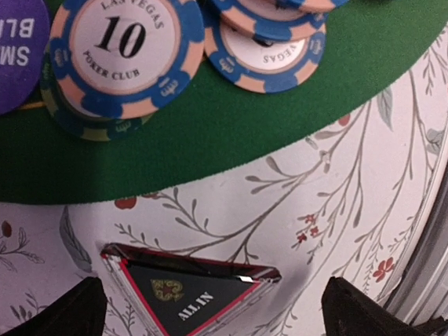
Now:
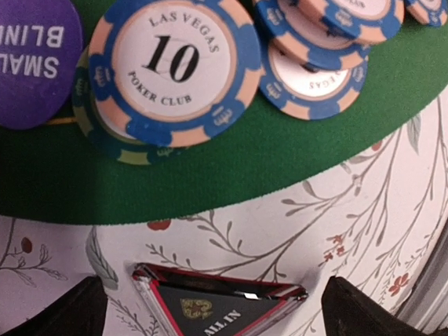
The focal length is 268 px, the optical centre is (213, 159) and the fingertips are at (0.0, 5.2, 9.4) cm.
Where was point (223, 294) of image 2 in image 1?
[193, 275]
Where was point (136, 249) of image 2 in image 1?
[106, 228]
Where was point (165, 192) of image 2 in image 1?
[128, 169]
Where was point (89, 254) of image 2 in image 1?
[63, 236]
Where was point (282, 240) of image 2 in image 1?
[250, 219]
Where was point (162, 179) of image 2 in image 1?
[124, 156]
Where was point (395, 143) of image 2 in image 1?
[365, 118]
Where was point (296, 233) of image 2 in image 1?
[265, 212]
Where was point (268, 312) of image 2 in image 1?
[242, 294]
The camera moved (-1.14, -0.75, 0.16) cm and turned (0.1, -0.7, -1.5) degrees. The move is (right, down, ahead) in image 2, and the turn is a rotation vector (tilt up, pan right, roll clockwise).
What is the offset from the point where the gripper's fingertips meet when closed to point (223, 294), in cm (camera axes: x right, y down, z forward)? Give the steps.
In image 1: (193, 275)
Lens distortion: too large to triangulate
Depth ≈ 8.9 cm
Right of the camera ≈ 0.4 cm
Down from the camera ≈ 5.0 cm
From the fingertips = (right, down, depth) − fingertips = (0.4, 5.0, 8.9) − (0.0, 5.2, 9.4) = (0.4, -0.2, -0.5) cm
Between the fingers? yes
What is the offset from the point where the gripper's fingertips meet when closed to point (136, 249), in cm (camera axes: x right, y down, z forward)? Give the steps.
In image 1: (106, 228)
Lens distortion: too large to triangulate
Depth ≈ 9.0 cm
Right of the camera ≈ -2.8 cm
Down from the camera ≈ 3.2 cm
From the fingertips = (right, down, depth) − fingertips = (-2.8, 3.2, 9.0) − (0.0, 5.2, 9.4) = (-2.8, -2.0, -0.4) cm
Between the fingers? no
